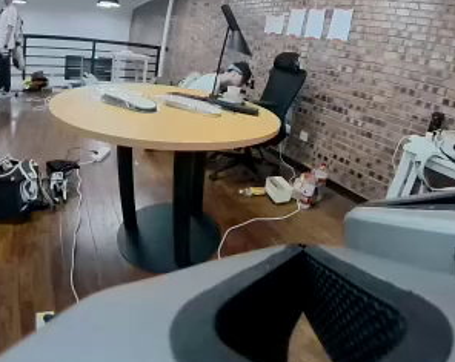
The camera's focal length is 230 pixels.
Please tell me the depth of pixel x=321, y=67 as seen from the camera. Measure in cm. Answer: 185.6
How far off is the table at pixel x=163, y=119 from whoever took this picture? Measure in cm. Answer: 80.7
distance from the table at pixel x=163, y=119 to pixel x=201, y=107? Measure in cm. Answer: 19.5
Which has the lower depth value, pixel x=295, y=346 or pixel x=390, y=212? Answer: pixel x=390, y=212
How much distance lies between pixel x=321, y=67 and pixel x=363, y=232, point to point? Measure in cm. Answer: 221.0
I want to know how far pixel x=201, y=107 is from the camera. Measure in cm. Answer: 93.9
How much more depth does pixel x=321, y=163 have than pixel x=363, y=232? Measure in cm. Answer: 200.4
